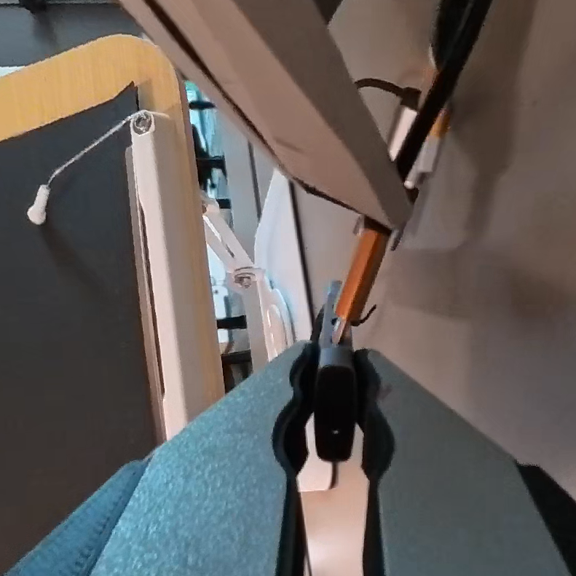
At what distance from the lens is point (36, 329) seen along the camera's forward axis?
36.1 centimetres

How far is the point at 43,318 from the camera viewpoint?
0.361 m

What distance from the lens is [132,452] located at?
0.316m

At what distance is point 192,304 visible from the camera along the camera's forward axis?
1.050ft
